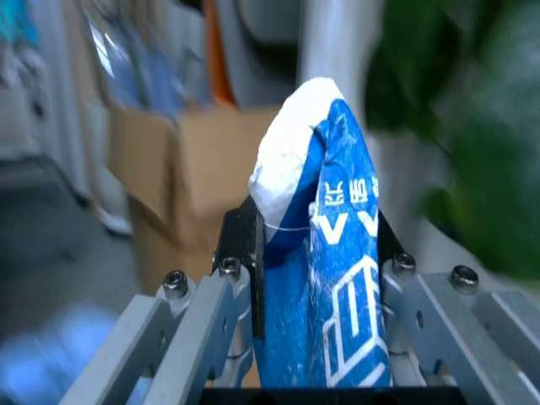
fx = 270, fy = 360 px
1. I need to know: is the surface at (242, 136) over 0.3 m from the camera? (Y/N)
Y
